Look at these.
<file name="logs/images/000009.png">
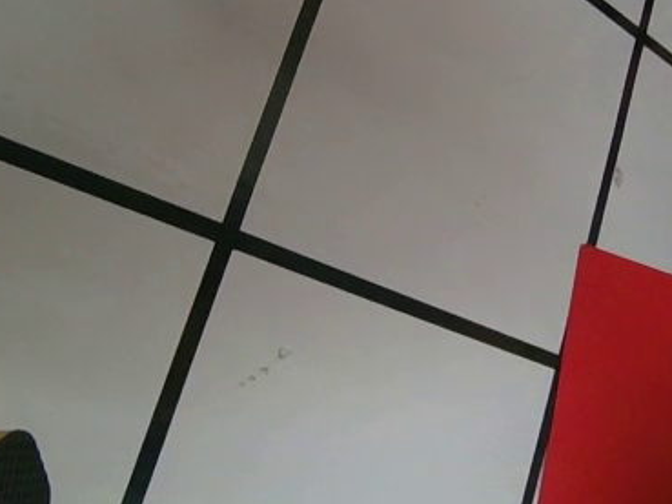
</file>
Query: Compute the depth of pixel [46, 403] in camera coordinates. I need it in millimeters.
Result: 131
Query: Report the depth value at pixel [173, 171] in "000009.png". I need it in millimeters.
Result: 140
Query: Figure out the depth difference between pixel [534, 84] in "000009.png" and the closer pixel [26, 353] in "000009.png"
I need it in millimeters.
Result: 56
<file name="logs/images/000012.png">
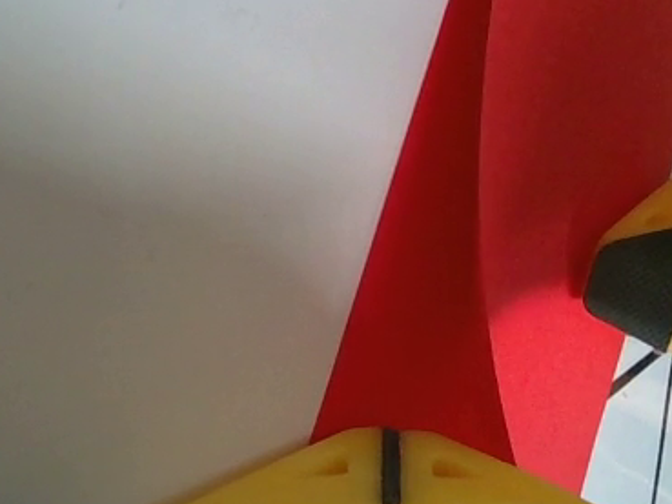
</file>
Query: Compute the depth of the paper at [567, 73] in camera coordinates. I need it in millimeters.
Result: 116
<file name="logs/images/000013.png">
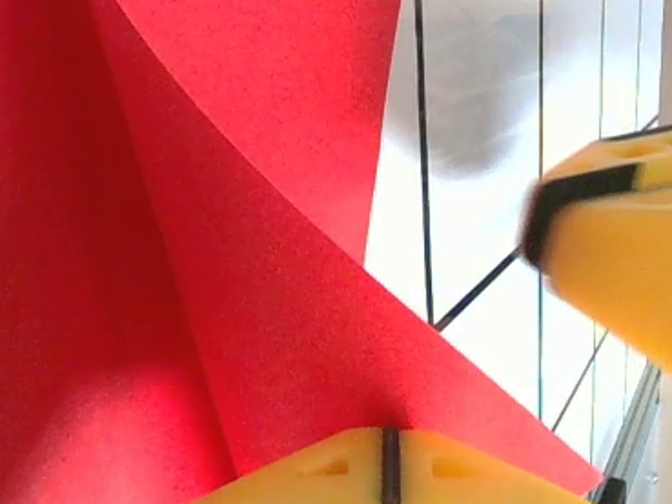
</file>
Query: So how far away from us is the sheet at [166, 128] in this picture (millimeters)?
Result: 94
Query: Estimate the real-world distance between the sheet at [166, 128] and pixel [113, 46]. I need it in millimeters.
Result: 12
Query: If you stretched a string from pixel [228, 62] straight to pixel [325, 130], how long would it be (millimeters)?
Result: 31
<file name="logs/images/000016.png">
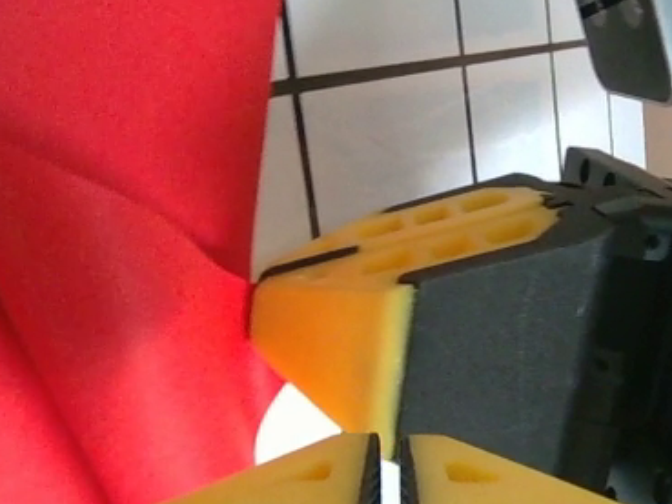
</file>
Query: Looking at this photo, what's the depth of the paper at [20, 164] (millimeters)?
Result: 123
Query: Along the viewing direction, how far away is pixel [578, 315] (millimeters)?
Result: 127
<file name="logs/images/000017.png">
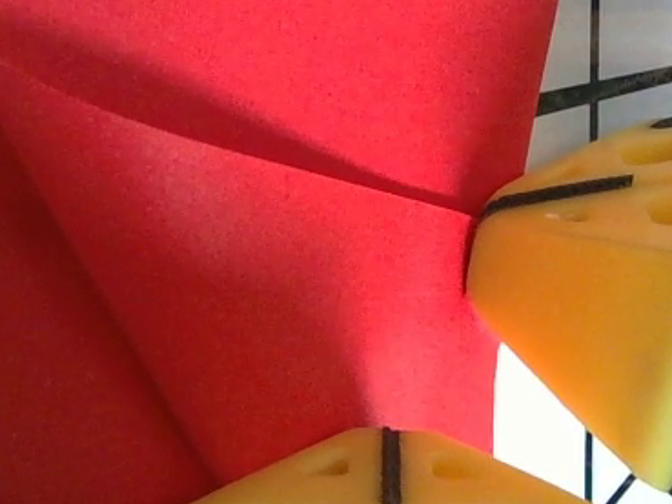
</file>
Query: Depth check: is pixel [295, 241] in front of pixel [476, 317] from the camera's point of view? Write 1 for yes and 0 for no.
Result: 1
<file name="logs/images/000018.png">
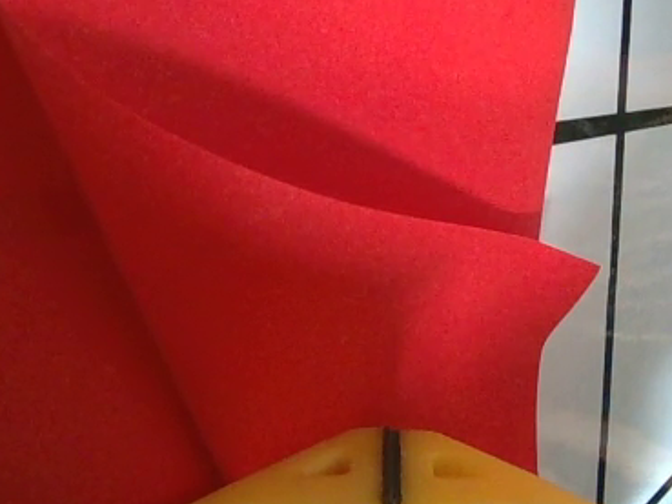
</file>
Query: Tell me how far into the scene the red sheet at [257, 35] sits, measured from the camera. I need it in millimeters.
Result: 75
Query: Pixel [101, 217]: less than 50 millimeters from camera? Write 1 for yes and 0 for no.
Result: 0
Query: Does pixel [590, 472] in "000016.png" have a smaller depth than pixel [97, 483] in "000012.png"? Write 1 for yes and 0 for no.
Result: 0
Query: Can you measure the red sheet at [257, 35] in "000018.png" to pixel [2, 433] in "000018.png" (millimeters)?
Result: 45
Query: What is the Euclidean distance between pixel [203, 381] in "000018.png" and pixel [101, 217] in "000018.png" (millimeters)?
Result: 21
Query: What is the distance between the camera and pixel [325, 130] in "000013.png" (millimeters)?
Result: 141
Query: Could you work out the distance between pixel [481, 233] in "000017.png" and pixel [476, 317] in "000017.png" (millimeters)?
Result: 16
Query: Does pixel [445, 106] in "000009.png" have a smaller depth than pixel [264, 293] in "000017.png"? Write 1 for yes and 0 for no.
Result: 0
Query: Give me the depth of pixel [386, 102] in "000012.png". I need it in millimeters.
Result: 87
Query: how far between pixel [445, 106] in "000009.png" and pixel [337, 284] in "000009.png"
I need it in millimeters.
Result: 51
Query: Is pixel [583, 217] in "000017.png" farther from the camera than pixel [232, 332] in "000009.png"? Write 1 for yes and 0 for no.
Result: 0
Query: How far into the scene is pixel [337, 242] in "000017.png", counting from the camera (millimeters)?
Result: 89
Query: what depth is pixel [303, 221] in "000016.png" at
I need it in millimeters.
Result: 185
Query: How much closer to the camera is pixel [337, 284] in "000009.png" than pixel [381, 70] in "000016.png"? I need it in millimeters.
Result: 55
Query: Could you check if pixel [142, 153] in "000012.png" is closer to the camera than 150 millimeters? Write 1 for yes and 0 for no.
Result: 1
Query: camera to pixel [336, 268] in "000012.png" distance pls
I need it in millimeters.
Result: 87
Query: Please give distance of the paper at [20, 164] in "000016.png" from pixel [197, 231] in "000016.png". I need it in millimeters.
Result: 42
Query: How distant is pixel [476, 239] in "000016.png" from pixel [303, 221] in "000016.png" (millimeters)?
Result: 59
